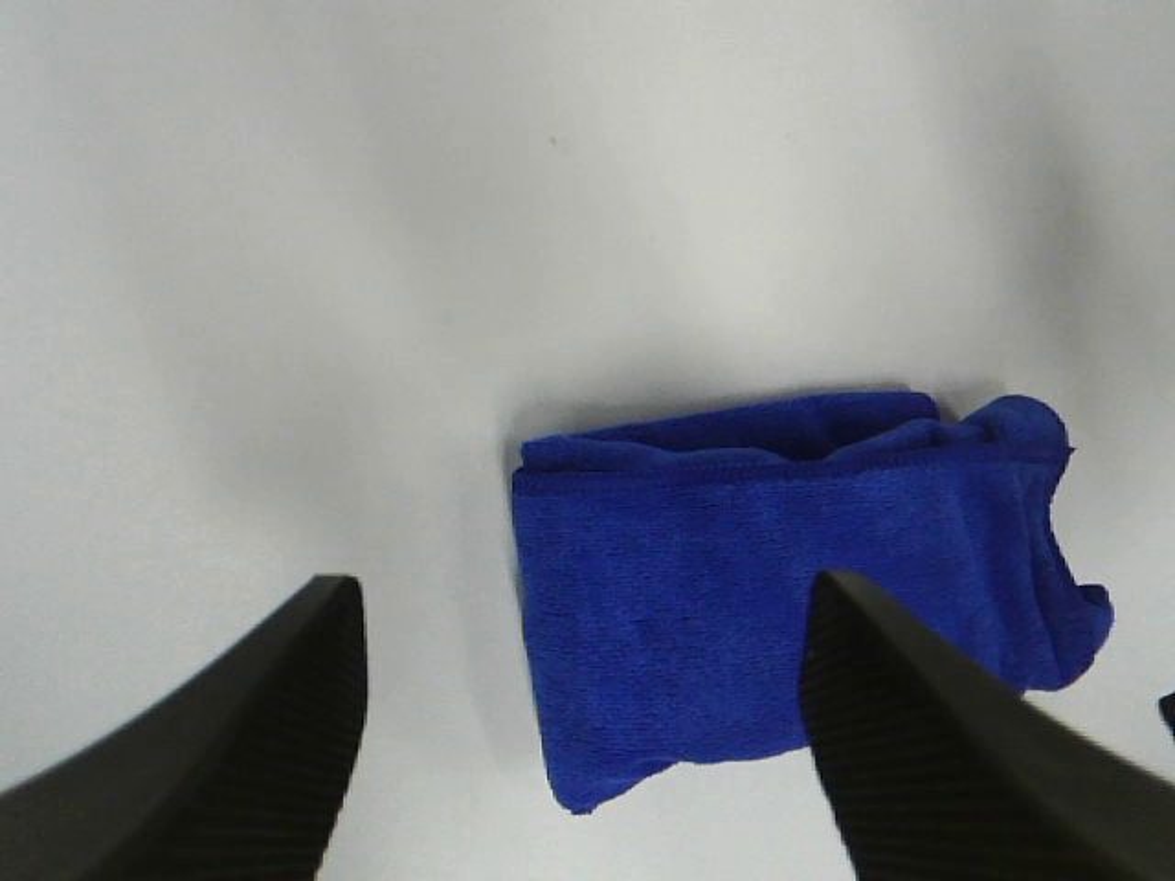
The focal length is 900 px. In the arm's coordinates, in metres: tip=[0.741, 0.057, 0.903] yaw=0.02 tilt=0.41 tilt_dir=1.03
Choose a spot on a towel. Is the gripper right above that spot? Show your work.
Towel: pixel (790, 595)
Spot straight below the gripper: (449, 489)
Offset right in the picture ≈ 0.095 m
Offset up in the picture ≈ -0.026 m
Picture right, in the arm's axes = (cos(yaw), sin(yaw)) = (cos(0.02), sin(0.02)) = (1.000, 0.020)
Picture up, in the arm's axes = (-sin(yaw), cos(yaw)) = (-0.020, 1.000)
Move = offset right * picture right + offset up * picture up = 0.095 * (1.000, 0.020) + (-0.026) * (-0.020, 1.000) = (0.096, -0.024) m
New position = tip + move = (0.741, 0.057) + (0.096, -0.024) = (0.837, 0.033) m
Distance to move = sqrt(0.096^2 + (-0.024)^2) = 0.099 m
Lined up (within 0.02 m)? 0.099 >= 0.02, so no
